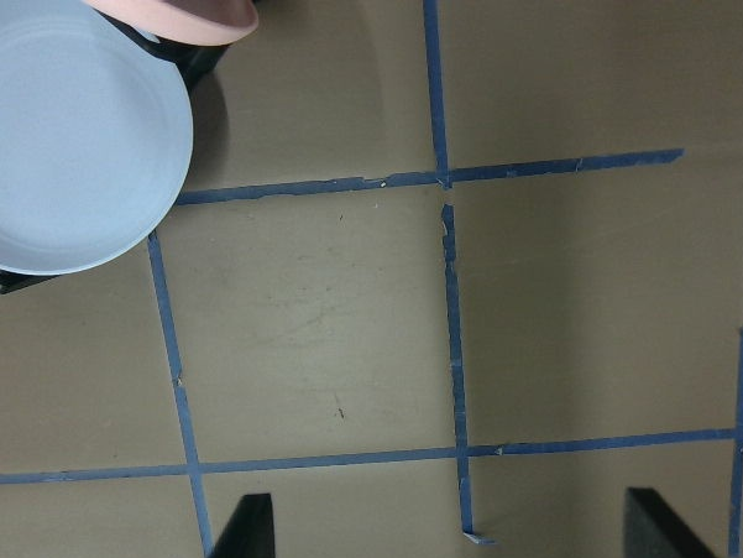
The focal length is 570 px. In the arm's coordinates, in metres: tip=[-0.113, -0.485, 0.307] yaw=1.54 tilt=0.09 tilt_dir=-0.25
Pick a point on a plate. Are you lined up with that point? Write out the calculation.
Plate: pixel (97, 114)
Where the gripper would land: (423, 291)
Error right in the image ≈ -0.244 m
Error up in the image ≈ 0.144 m
Image right, in the arm's axes = (cos(yaw), sin(yaw)) = (cos(1.54), sin(1.54)) = (0.031, 1.000)
Image up, in the arm's axes = (-sin(yaw), cos(yaw)) = (-1.000, 0.031)
Move = error right · image right + error up · image up = -0.244 · (0.031, 1.000) + 0.144 · (-1.000, 0.031) = (-0.152, -0.240) m
New position = tip + move = (-0.113, -0.485) + (-0.152, -0.240) = (-0.265, -0.725) m
Length of the move = √((-0.152)² + (-0.240)²) = 0.284 m
Lined up (within 0.02 m)? 0.284 ≥ 0.02, so no
